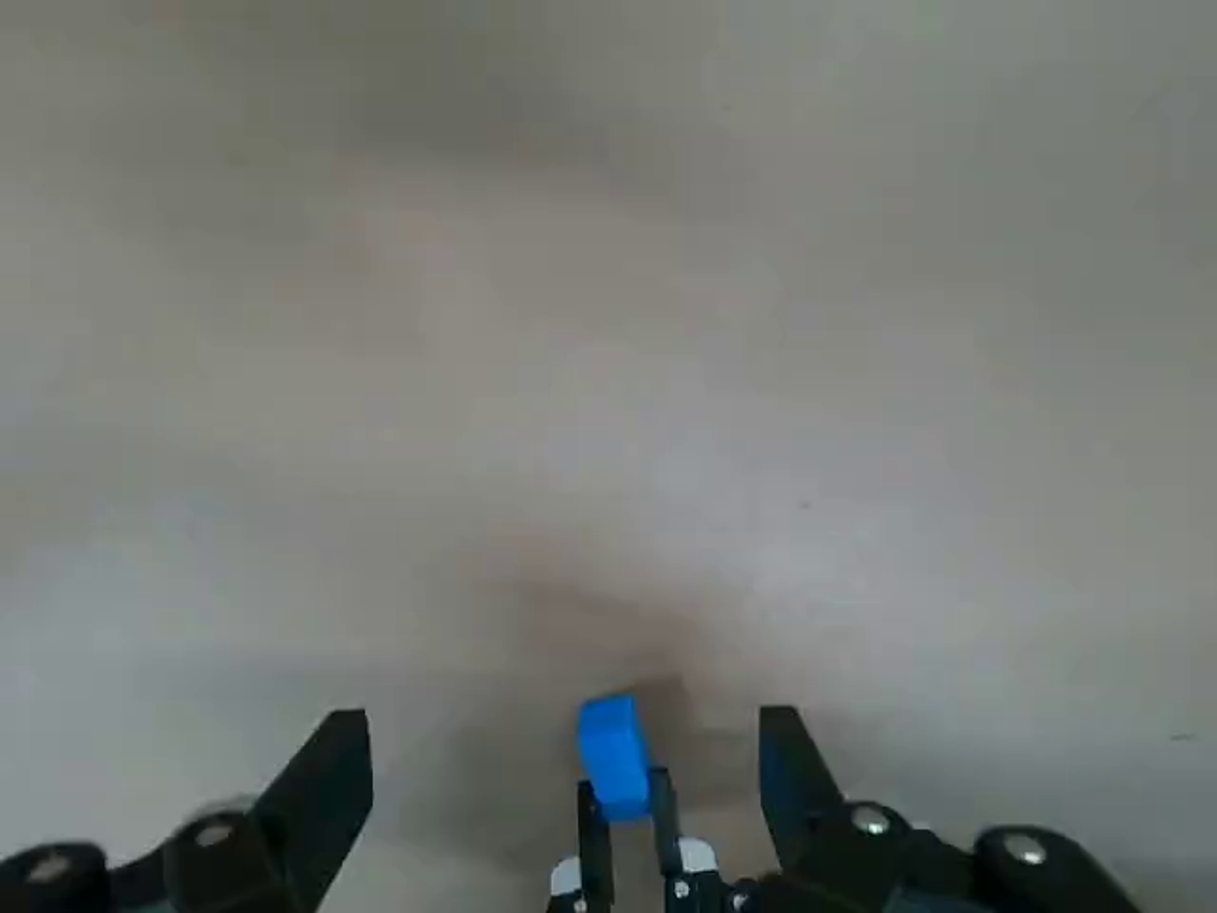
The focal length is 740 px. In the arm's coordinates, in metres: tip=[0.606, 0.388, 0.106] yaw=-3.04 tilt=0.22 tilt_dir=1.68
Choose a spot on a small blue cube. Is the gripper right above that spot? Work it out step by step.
Small blue cube: pixel (615, 752)
Spot straight below the gripper: (585, 522)
Gap right in the image ≈ 0.010 m
Gap up in the image ≈ -0.071 m
Image right, in the arm's axes = (cos(yaw), sin(yaw)) = (cos(-3.04), sin(-3.04)) = (-0.995, -0.101)
Image up, in the arm's axes = (-sin(yaw), cos(yaw)) = (0.101, -0.995)
Move = gap right × image right + gap up × image up = 0.010 × (-0.995, -0.101) + (-0.071) × (0.101, -0.995) = (-0.017, 0.070) m
Target = tip + move = (0.606, 0.388) + (-0.017, 0.070) = (0.589, 0.458) m
Distance to move = √((-0.017)² + 0.070²) = 0.072 m
Lined up (within 0.02 m)? 0.072 ≥ 0.02, so no
